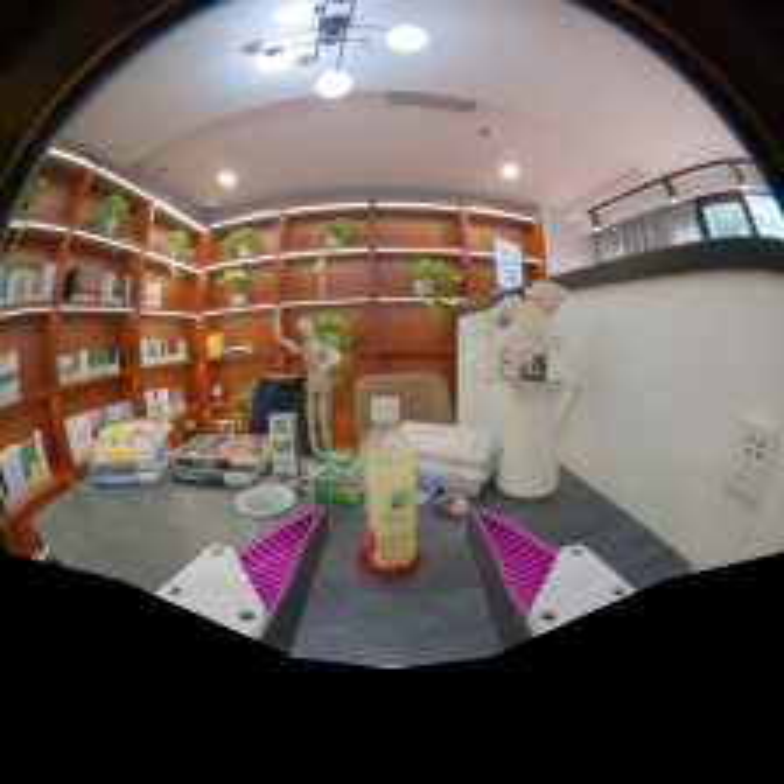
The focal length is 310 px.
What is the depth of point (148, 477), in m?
0.492
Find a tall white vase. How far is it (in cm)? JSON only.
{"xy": [530, 460], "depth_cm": 48.0}
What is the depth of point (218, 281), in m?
2.441
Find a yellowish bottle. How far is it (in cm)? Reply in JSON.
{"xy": [390, 547], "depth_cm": 31.6}
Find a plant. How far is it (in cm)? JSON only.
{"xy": [330, 327], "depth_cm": 236.0}
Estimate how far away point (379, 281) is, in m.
2.495
